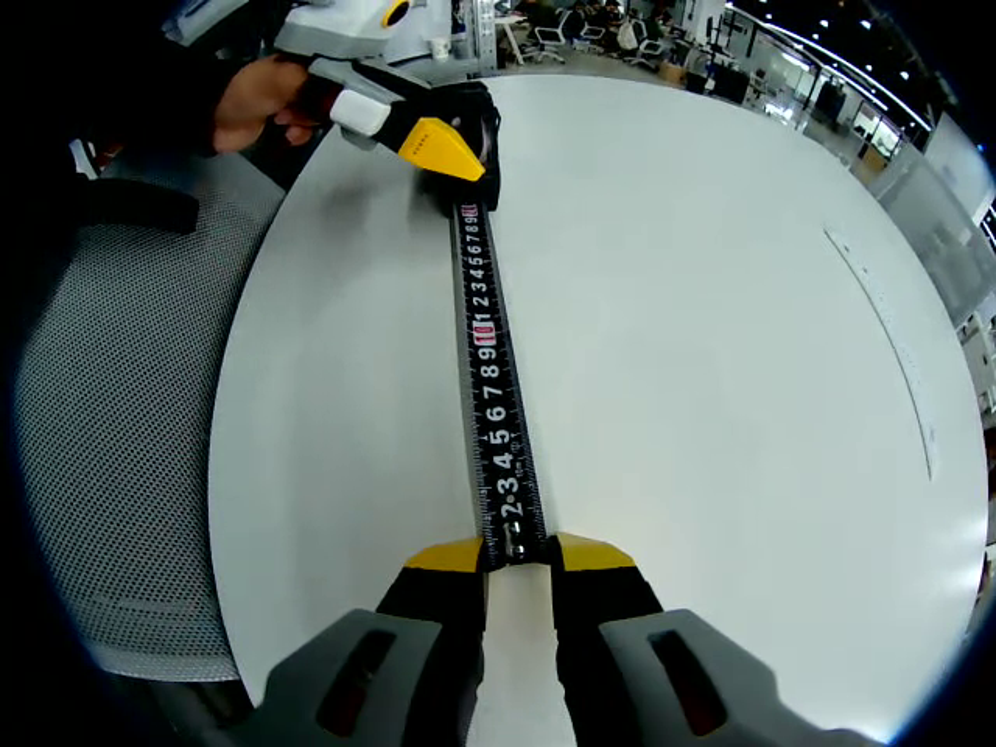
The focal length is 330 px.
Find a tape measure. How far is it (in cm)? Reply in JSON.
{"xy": [509, 506], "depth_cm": 11.8}
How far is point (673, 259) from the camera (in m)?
0.187
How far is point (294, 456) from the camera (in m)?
0.144
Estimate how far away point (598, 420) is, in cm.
14.8
